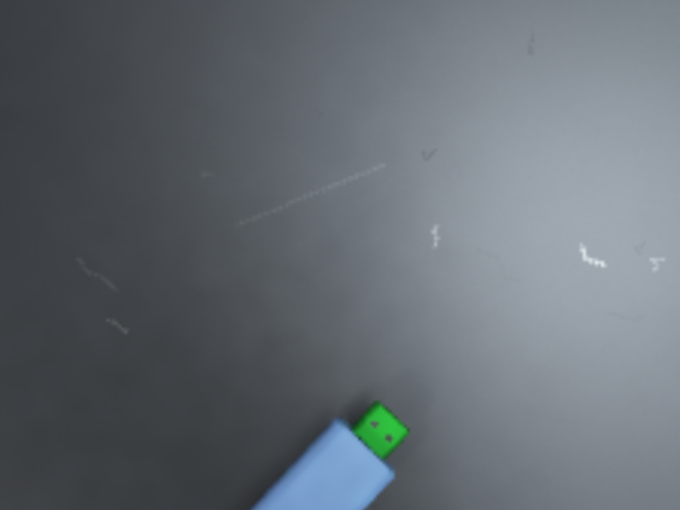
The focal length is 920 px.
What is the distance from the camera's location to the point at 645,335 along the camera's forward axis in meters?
0.172

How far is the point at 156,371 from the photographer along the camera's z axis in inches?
6.72

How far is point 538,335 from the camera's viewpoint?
0.562ft

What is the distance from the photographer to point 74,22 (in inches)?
6.58

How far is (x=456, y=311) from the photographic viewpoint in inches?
6.73

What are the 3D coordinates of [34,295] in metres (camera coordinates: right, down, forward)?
(-0.056, 0.007, 0.170)

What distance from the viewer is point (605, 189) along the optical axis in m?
0.170

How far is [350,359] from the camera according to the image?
0.171 metres

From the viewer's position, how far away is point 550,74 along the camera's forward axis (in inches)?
6.65
